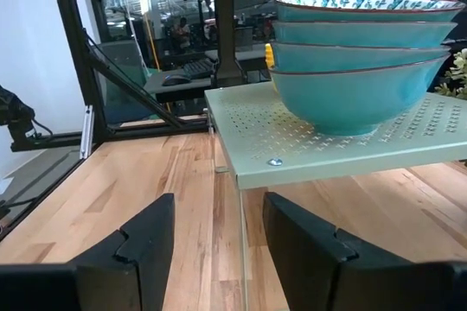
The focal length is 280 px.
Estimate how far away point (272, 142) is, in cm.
23.3
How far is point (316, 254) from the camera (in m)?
0.068
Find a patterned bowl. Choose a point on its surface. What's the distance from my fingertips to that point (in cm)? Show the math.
Where the fingertips would meet: at (223, 204), depth ≈ 10.9 cm
Patterned bowl: at (352, 34), depth ≈ 16.6 cm
Forward = object depth − fingertip depth = 16.6 − 10.9 = 5.7 cm
Right of the fingertips ≈ 8.2 cm
Down from the fingertips ≈ -9.1 cm
Total distance = √(forward² + right² + down²) = √(5.7² + 8.2² + (-9.1)²) = 13.5 cm
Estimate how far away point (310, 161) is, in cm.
19.0
